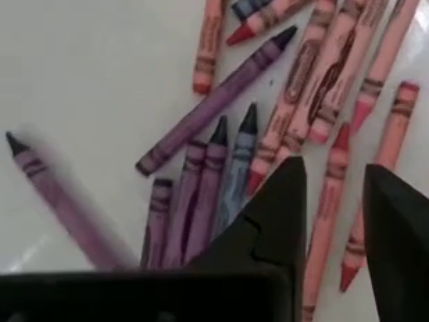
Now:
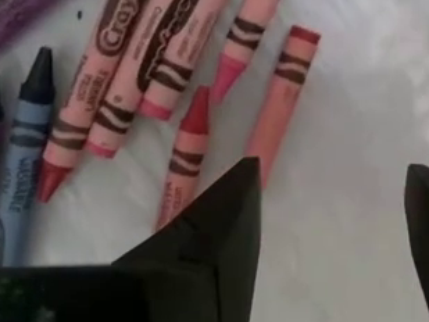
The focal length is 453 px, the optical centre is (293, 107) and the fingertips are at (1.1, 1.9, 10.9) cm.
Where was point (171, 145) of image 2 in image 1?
[326, 159]
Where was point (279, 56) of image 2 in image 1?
[394, 101]
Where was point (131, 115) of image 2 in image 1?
[303, 140]
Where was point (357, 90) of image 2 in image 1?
out of view
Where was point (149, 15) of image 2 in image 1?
[314, 80]
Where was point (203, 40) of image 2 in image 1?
[346, 93]
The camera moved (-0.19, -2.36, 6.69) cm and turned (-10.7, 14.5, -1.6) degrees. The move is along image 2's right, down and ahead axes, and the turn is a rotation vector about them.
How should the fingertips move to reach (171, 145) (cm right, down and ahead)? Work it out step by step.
Match in image 1: (326, 159)
Lens distortion: small
Corrected for the turn = (326, 159) rotated by (10.7, -14.5, 1.6) degrees = (210, 73)
Parallax in y = 73 − 145 = -72 px
Pixels from centre = 73 − 107 = -34 px
Depth = (focal length × move down − pixels from centre × move ahead) / parallax = (453 × (-2.36) − (-34) × 6.69) / (-72) = (-1069.08 − (-227.46)) / (-72) = -841.62 / (-72) = 11.7 cm
Right of the camera = (x − centre x) × depth / focal length = (171 − 293) × 11.7 / 453 = -3.2 cm
Down from the camera = (y − centre y) × depth / focal length = (145 − 107) × 11.7 / 453 = 1.0 cm
From the fingertips = (right, down, depth) − fingertips = (-3.2, 1.0, 11.7) − (1.1, 1.9, 10.9) = (-4.3, -0.9, 0.8) cm
Between the fingers? maybe
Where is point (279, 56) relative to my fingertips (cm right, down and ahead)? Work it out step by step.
Match in image 1: (394, 101)
Lens distortion: small
Corrected for the turn = (394, 101) rotated by (10.7, -14.5, 1.6) degrees = (280, 17)
Parallax in y = 17 − 56 = -39 px
Pixels from centre = 17 − 107 = -90 px
Depth = (focal length × move down − pixels from centre × move ahead) / parallax = (453 × (-2.36) − (-90) × 6.69) / (-39) = (-1069.08 − (-602.1)) / (-39) = -466.98 / (-39) = 12.0 cm
Right of the camera = (x − centre x) × depth / focal length = (279 − 293) × 12.0 / 453 = -0.4 cm
Down from the camera = (y − centre y) × depth / focal length = (56 − 107) × 12.0 / 453 = -1.4 cm
From the fingertips = (right, down, depth) − fingertips = (-0.4, -1.4, 12.0) − (1.1, 1.9, 10.9) = (-1.5, -3.3, 1.1) cm
Between the fingers? no
